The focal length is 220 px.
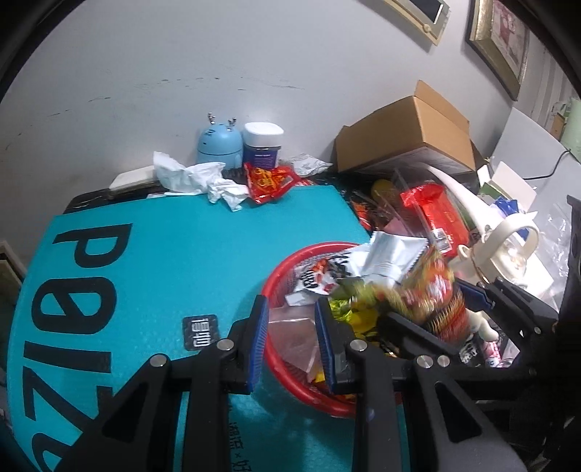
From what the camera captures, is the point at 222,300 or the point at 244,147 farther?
the point at 244,147

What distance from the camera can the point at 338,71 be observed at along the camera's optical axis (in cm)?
33.6

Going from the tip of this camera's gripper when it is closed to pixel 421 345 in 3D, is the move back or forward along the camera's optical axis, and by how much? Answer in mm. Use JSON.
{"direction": "back", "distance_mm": 40}

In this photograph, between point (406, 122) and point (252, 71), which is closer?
point (406, 122)

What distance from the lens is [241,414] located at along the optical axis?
0.156 m

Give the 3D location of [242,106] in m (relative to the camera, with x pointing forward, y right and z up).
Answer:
(0.348, -0.086, 0.256)

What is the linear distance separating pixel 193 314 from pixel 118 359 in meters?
0.102

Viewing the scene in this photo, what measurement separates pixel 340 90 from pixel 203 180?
1.070 feet

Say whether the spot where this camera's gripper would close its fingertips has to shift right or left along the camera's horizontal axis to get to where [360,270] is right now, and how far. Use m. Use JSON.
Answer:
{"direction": "right", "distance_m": 0.055}

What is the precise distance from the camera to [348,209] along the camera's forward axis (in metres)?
0.379

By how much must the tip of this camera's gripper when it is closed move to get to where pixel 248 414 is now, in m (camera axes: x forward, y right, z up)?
(0.026, -0.037, -0.117)

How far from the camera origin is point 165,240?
0.892 feet

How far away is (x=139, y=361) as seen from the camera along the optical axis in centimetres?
16.4

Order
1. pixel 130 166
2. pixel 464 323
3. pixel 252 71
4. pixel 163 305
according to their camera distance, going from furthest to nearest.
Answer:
pixel 130 166 → pixel 252 71 → pixel 163 305 → pixel 464 323

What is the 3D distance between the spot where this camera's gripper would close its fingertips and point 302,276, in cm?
5.9

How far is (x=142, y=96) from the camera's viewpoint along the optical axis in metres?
0.260

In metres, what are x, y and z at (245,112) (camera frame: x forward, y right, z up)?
(0.357, -0.082, 0.248)

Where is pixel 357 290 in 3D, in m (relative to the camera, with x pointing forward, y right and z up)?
(0.139, 0.044, -0.029)

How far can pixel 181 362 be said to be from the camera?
67mm

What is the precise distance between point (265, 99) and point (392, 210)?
1.001 ft

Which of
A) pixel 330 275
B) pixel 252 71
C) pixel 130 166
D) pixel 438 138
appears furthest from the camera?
pixel 130 166

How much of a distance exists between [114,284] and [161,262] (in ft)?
0.234

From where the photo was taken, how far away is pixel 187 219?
30.5cm

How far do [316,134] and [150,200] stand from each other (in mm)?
353

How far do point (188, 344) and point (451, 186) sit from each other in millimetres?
416

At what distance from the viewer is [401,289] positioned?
124 mm

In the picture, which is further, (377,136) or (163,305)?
(377,136)
